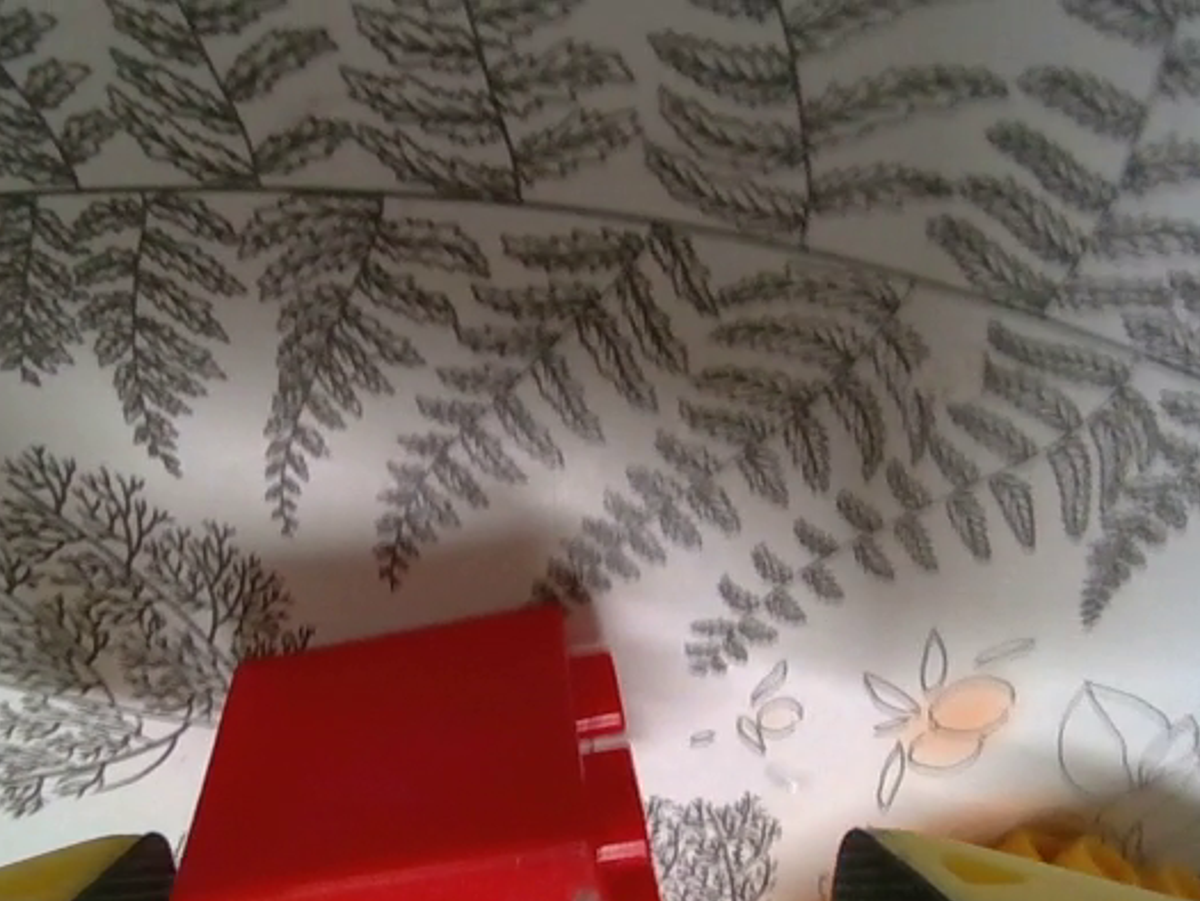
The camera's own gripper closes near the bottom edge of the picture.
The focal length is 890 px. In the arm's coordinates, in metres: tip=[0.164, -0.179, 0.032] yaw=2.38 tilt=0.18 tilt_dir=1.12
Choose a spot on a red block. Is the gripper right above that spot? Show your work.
Red block: pixel (417, 867)
Going straight down, the gripper lands at: (504, 873)
Offset right in the image: about -0.008 m
Offset up in the image: about 0.016 m
Image right, in the arm's axes = (cos(yaw), sin(yaw)) = (cos(2.38), sin(2.38)) = (-0.724, 0.690)
Image up, in the arm's axes = (-sin(yaw), cos(yaw)) = (-0.690, -0.724)
Move = offset right * image right + offset up * image up = -0.008 * (-0.724, 0.690) + 0.016 * (-0.690, -0.724) = (-0.005, -0.017) m
Goal = tip + move = (0.164, -0.179) + (-0.005, -0.017) = (0.159, -0.196) m
Distance to move = sqrt((-0.005)^2 + (-0.017)^2) = 0.018 m
Lined up (within 0.02 m)? 0.018 < 0.02, so yes
